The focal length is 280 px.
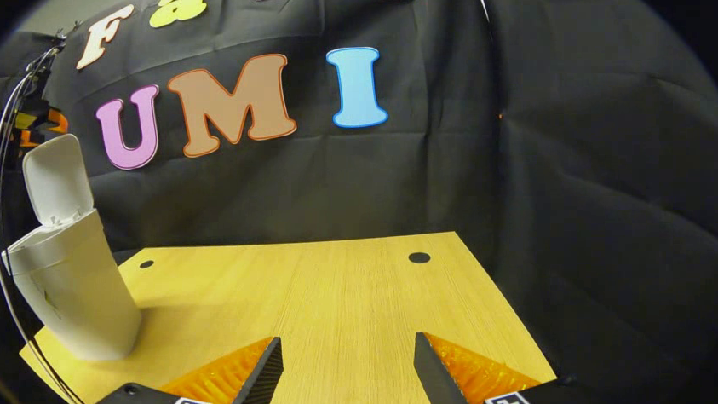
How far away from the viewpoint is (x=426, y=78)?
2.599ft

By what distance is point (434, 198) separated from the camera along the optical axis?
88.7cm

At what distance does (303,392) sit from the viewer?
279 mm

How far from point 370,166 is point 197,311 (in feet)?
2.133

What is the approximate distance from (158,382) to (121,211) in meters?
0.792

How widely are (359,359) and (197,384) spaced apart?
326mm

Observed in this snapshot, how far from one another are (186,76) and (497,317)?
1.093 meters

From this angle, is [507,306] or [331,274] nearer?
[507,306]

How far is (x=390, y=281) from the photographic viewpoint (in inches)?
22.24

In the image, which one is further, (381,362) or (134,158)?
(134,158)

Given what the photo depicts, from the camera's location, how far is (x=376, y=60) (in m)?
0.777

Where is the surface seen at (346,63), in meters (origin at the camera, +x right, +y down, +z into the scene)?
(-0.029, -0.488, 0.771)

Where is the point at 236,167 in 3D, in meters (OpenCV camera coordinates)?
(-0.374, -0.133, 0.811)

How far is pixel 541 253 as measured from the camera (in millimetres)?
746

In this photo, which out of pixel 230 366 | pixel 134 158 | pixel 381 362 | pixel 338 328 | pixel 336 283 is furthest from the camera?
pixel 134 158

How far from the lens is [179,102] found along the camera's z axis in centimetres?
71.8

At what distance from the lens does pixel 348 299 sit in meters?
0.503

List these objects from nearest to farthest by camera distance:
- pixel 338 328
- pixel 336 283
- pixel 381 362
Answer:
1. pixel 381 362
2. pixel 338 328
3. pixel 336 283

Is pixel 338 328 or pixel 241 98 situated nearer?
pixel 338 328

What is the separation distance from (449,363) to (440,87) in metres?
0.890

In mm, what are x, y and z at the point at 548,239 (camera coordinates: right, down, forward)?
(588, 102, 721)

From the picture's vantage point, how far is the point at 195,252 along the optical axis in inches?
30.09

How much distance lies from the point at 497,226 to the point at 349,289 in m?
0.674
